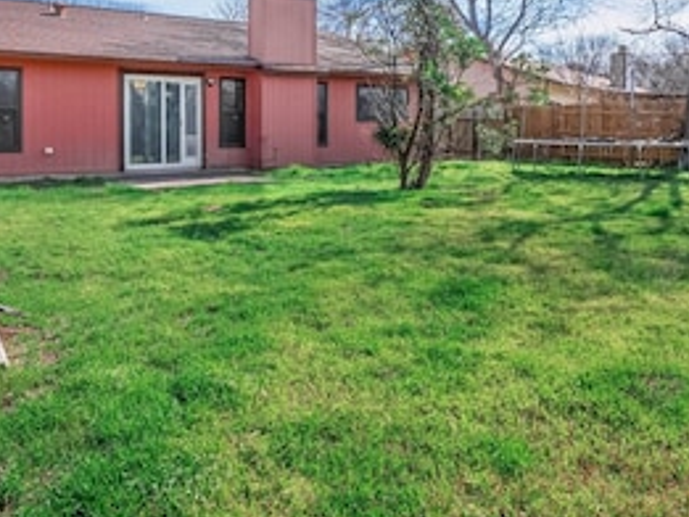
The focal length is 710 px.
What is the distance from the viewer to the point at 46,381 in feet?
12.6

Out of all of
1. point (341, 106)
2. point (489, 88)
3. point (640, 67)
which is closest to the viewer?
point (341, 106)

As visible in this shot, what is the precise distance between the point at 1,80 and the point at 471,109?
8.33 m

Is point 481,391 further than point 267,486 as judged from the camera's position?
Yes

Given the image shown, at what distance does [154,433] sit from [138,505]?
1.72 ft

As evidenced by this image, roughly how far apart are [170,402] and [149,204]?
659 cm

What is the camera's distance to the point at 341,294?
5.39 meters

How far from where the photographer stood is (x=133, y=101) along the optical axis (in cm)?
1372

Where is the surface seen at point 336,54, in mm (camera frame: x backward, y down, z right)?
(-17100, -5171, -228)

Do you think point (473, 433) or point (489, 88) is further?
point (489, 88)

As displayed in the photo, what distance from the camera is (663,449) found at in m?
3.16

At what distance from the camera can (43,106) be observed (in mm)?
12682

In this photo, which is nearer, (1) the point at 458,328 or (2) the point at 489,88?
(1) the point at 458,328

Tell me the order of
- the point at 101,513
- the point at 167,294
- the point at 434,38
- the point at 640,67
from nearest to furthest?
1. the point at 101,513
2. the point at 167,294
3. the point at 434,38
4. the point at 640,67

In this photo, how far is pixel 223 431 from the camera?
3.28 metres

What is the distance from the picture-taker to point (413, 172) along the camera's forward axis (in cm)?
1325

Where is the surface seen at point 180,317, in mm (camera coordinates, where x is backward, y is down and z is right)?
(-4898, 354, -1115)

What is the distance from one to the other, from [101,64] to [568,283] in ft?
34.3

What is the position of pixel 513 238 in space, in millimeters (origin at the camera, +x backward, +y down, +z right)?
(-7426, -271, 1700)

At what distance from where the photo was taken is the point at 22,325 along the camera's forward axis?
4753mm

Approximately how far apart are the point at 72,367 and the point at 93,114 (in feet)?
34.2

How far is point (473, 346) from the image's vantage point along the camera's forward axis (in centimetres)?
431

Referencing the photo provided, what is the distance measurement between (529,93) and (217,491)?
1052cm
